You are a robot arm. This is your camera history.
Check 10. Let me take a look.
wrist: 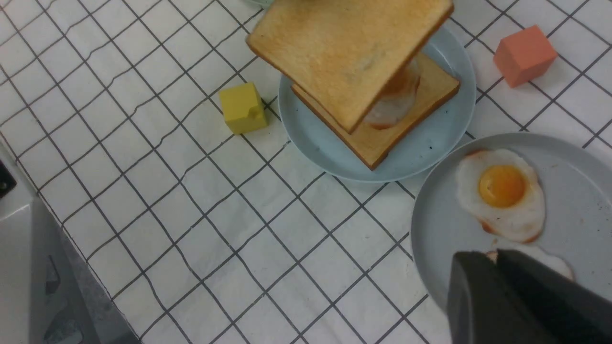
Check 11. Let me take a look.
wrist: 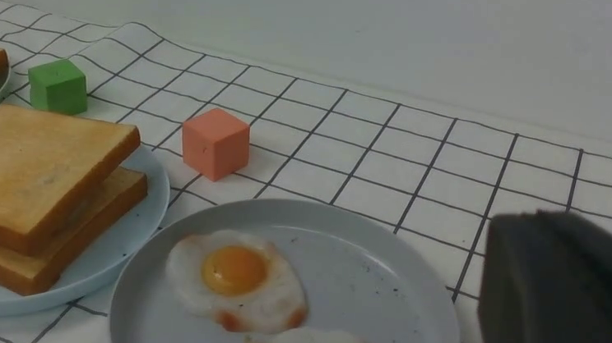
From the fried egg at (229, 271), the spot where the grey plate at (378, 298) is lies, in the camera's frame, 3.4 in to the right, 0.6 in down and 0.2 in back.
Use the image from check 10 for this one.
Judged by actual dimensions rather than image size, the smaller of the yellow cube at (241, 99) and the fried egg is the yellow cube.
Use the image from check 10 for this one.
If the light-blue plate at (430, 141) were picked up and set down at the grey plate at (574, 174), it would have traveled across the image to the right.
